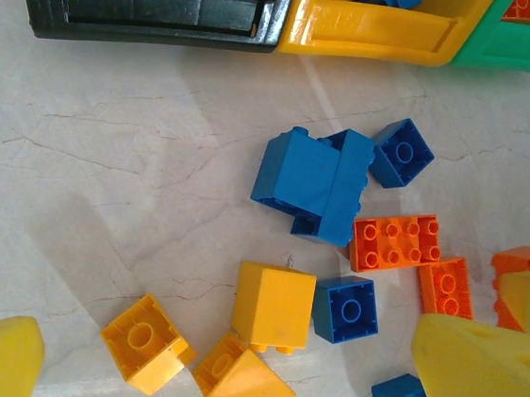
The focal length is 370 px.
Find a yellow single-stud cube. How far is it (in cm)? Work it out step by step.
Position in the image: (150, 352)
Opposite edges: (121, 315), (170, 378)
Span in pixels = √((170 - 121)² + (378 - 315)²) = 80 px
Actual span ≈ 4.0 cm
Distance = focal length · actual span / span in pixels = 370 · 4.0 / 80 = 18.5 cm
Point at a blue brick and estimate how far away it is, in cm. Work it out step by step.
Position in the image: (402, 151)
Opposite edges: (381, 130), (412, 179)
Span in pixels = √((412 - 381)² + (179 - 130)²) = 58 px
Actual span ≈ 3.6 cm
Distance = focal length · actual span / span in pixels = 370 · 3.6 / 58 = 23.0 cm
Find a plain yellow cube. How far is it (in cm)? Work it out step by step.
Position in the image: (273, 300)
Opposite edges: (266, 348), (280, 267)
Span in pixels = √((280 - 266)² + (348 - 267)²) = 82 px
Actual span ≈ 4.1 cm
Distance = focal length · actual span / span in pixels = 370 · 4.1 / 82 = 18.5 cm
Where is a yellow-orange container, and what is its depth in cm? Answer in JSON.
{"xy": [326, 24], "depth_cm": 19.6}
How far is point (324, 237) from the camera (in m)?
0.199
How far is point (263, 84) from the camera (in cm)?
22.8
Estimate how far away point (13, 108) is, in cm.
18.6
